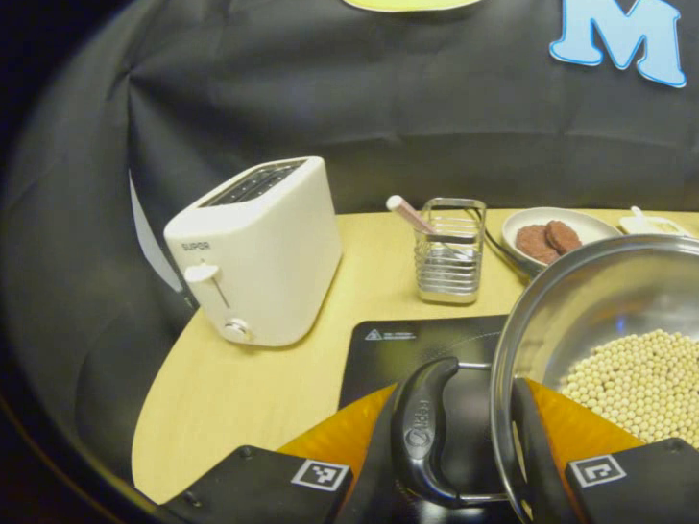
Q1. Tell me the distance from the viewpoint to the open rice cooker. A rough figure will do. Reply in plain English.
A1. I don't see the open rice cooker anywhere in the frame.

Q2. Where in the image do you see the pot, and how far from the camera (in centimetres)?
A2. (665, 336), 13 centimetres

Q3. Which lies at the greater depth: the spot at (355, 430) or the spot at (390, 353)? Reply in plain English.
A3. The spot at (390, 353) is the farther one.

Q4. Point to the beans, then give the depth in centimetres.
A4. (665, 392), 10 centimetres

